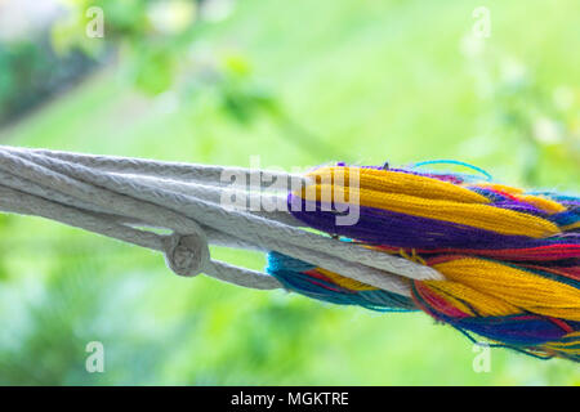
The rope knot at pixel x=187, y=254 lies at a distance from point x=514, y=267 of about 121 millimetres.
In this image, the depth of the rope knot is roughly 398 millimetres.
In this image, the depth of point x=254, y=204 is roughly 402 millimetres.
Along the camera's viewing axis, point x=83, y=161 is 401 millimetres out.
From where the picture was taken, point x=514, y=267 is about 396 millimetres away.
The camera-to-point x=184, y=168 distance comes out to 401 millimetres.
